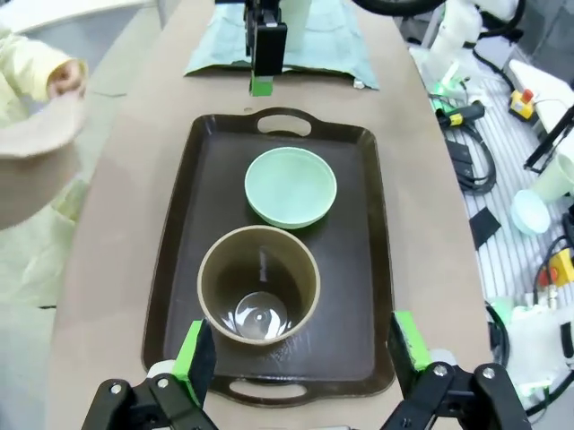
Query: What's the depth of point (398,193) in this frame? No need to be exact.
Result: About 47 cm from the camera.
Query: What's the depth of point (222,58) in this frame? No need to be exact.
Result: About 57 cm from the camera.
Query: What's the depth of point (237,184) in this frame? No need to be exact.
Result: About 45 cm from the camera.
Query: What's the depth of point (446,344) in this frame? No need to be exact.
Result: About 37 cm from the camera.
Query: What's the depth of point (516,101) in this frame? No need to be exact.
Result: About 81 cm from the camera.
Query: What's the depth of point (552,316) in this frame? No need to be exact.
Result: About 40 cm from the camera.
